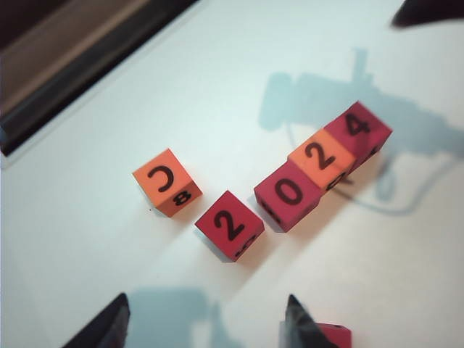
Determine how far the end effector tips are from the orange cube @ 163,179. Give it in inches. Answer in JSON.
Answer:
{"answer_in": 10.9}
